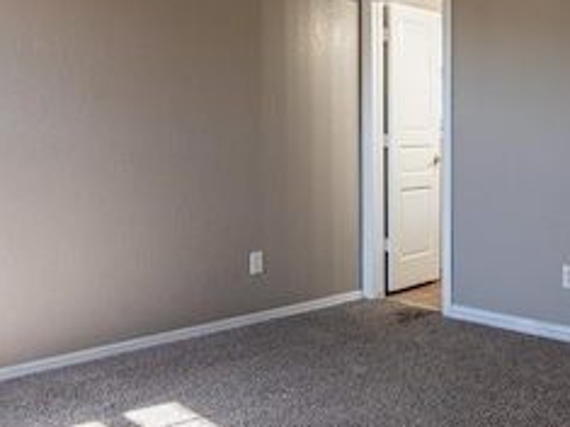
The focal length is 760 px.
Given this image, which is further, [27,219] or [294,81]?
[294,81]

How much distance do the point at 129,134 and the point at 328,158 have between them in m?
1.40

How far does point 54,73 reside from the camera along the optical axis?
378 cm

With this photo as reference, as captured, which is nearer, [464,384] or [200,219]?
[464,384]

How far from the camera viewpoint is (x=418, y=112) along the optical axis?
17.4 ft

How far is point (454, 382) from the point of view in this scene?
3.47 metres

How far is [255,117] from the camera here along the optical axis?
14.9ft

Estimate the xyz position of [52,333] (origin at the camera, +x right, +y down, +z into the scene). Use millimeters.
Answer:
(-1092, 561, 3892)

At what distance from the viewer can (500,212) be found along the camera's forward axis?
14.2 feet

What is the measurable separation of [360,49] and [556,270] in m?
1.98

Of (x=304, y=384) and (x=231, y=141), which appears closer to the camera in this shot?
(x=304, y=384)

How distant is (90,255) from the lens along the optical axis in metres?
3.98

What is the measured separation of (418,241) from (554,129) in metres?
1.66

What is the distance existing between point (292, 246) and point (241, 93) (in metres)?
1.02

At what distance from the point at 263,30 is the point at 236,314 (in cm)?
169

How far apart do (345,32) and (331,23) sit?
0.45ft

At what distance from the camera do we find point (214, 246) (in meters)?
4.43

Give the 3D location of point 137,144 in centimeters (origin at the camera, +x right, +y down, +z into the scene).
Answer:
(-75, -37, 408)

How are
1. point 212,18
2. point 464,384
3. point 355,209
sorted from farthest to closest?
point 355,209 → point 212,18 → point 464,384

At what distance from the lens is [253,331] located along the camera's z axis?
14.6 feet

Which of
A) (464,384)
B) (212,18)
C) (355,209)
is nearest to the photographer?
(464,384)

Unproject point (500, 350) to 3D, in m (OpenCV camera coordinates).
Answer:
(1.14, 0.71, 3.92)

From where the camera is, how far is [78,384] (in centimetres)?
364
